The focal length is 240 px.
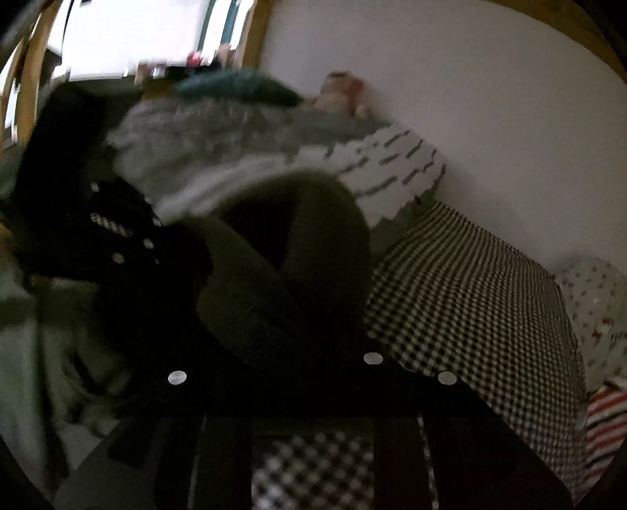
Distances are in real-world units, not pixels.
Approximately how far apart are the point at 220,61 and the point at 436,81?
43.26 inches

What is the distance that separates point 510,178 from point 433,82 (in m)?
0.435

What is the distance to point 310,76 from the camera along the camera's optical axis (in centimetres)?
92.1

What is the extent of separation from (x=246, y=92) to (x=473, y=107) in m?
0.789

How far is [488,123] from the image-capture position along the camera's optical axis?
559 millimetres

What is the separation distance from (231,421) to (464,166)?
90.2 cm

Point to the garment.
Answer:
(321, 219)

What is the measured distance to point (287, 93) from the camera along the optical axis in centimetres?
72.5

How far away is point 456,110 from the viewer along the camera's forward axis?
0.618 metres

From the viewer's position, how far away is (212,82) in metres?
0.640

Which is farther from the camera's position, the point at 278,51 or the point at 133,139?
the point at 278,51

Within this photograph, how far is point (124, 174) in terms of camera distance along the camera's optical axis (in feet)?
0.982

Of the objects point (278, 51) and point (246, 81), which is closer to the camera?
point (246, 81)

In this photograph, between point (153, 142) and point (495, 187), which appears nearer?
point (153, 142)

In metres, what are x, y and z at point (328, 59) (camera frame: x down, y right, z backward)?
(-0.899, 0.072, -0.830)

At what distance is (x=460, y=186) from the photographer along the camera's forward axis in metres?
0.706

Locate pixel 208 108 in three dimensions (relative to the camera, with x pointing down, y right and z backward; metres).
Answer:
(-0.358, -0.254, -0.466)

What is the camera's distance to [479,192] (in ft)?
2.185
